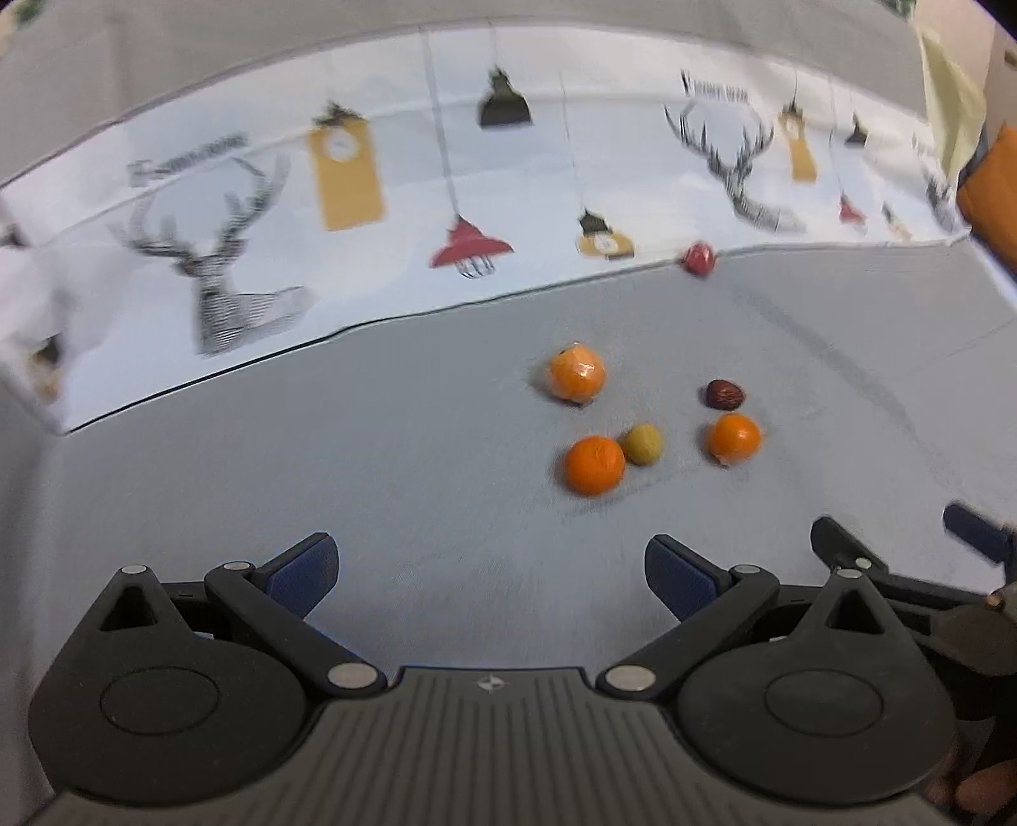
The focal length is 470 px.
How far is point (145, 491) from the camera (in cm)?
28.8
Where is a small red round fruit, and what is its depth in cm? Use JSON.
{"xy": [700, 258], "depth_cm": 41.1}
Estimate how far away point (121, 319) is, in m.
0.362
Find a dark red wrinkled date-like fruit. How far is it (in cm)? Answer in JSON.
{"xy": [725, 394], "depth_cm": 32.4}
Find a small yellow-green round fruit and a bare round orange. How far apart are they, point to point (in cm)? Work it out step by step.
Small yellow-green round fruit: at (644, 444), depth ≈ 29.6 cm
Bare round orange: at (595, 464), depth ≈ 28.1 cm
Gap across the image ≈ 3.8 cm
Depth gap = 29.6 - 28.1 = 1.5 cm
Distance = √(gap across the image² + depth gap²) = √(3.8² + 1.5²) = 4.1 cm
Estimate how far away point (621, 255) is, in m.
0.439
